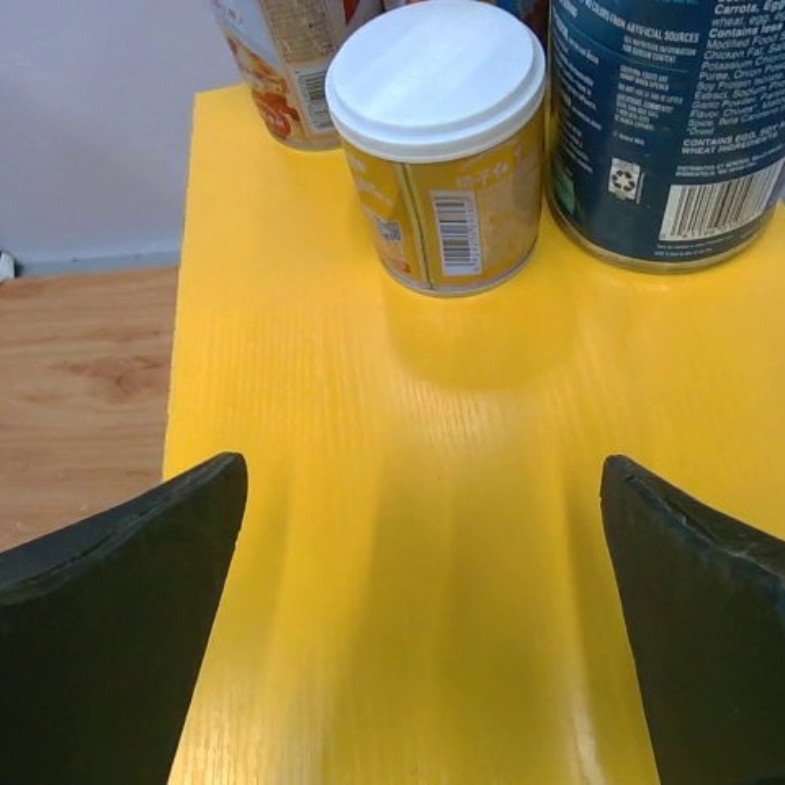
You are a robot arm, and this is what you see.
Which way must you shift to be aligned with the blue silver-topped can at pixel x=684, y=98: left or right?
Going by the photo, right.
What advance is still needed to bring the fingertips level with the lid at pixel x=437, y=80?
Something like 10.3 centimetres.
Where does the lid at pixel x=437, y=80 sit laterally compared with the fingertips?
That's 0.3 centimetres to the right.
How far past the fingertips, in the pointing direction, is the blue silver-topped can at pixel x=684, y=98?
Something like 8.5 centimetres.
